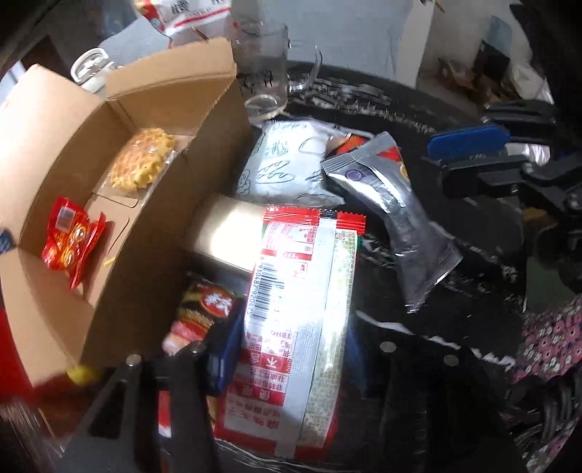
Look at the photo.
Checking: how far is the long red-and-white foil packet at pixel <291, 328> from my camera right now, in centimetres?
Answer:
10.1 cm
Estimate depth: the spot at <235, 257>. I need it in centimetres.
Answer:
13.6 cm
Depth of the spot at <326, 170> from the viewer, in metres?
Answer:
0.149 m
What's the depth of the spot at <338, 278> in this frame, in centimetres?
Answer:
10.7 cm
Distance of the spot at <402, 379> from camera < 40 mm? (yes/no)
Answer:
No
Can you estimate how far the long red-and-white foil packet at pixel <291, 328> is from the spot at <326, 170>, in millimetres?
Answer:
107 mm
